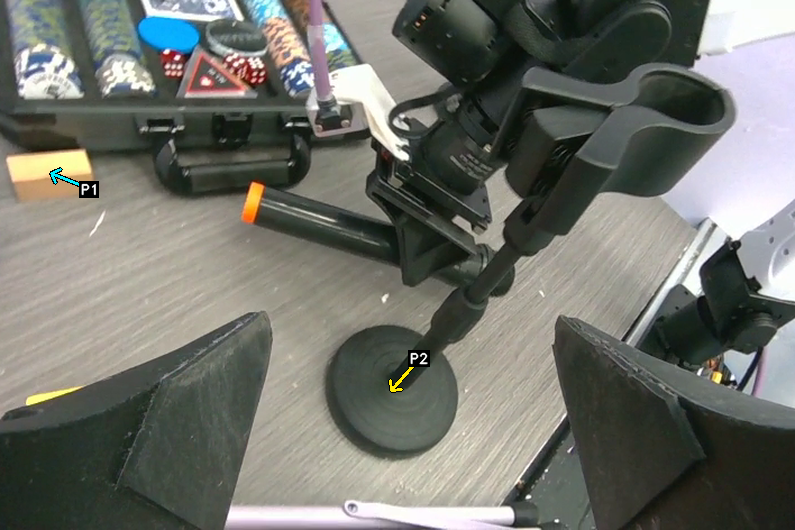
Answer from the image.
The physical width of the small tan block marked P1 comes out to 3.5 centimetres.
